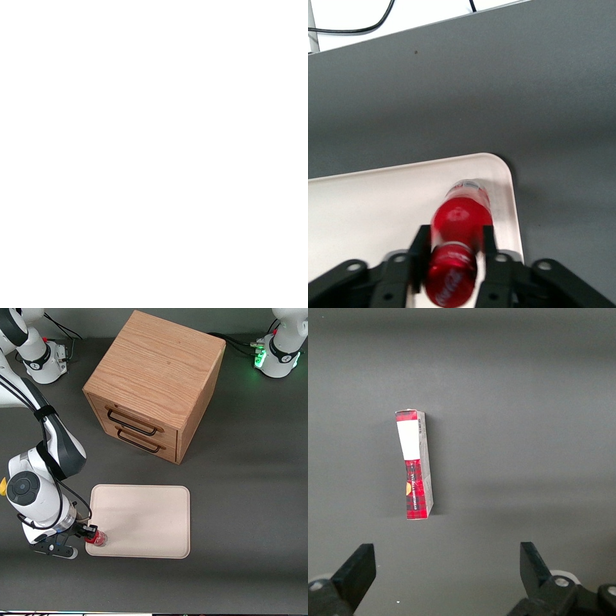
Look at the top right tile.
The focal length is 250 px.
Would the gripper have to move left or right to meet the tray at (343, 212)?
Left for the tray at (343, 212).

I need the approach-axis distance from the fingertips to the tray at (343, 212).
Estimated 6.8 inches.

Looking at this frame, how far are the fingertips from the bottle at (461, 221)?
Around 0.5 inches to the bottle at (461, 221).

